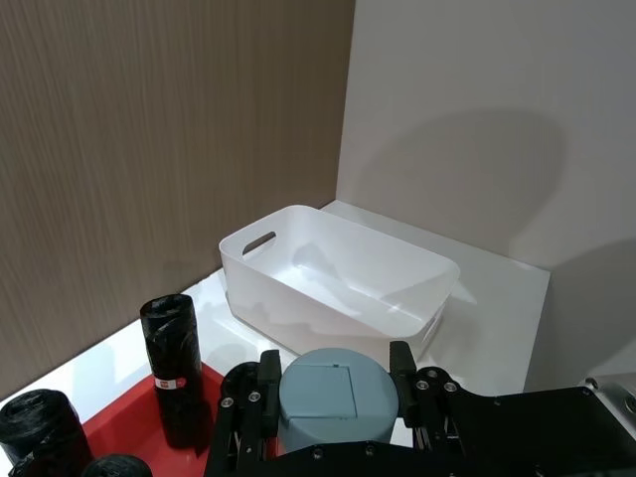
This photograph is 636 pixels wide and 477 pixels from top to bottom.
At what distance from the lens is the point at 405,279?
599mm

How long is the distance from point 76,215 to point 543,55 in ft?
2.343

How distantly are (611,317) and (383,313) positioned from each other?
442 mm

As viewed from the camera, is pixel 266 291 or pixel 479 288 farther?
pixel 479 288

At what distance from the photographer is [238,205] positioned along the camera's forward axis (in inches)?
26.67

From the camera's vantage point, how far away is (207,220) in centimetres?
62.6

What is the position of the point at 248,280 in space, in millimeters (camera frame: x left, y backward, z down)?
(93, -516, 63)

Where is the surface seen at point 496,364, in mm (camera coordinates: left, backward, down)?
(-240, -529, 178)

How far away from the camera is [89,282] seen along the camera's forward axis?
19.10 inches

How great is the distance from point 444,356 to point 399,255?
154 millimetres

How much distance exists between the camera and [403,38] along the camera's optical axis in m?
0.739

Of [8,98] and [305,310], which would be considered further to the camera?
[305,310]

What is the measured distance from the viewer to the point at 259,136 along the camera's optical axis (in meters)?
0.666

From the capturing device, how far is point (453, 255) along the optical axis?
773mm

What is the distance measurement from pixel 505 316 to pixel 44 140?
65.5 centimetres

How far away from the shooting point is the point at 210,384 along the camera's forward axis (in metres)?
0.403

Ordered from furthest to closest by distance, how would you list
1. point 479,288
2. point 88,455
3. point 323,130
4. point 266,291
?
point 323,130
point 479,288
point 266,291
point 88,455

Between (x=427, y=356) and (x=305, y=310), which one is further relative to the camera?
(x=427, y=356)

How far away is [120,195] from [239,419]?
41.1cm

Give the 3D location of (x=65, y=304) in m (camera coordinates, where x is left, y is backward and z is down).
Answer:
(0.306, -0.466, 0.086)

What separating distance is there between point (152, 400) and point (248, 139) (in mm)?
413

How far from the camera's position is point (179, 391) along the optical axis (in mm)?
367

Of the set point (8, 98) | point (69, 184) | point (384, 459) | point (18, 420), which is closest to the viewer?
point (384, 459)
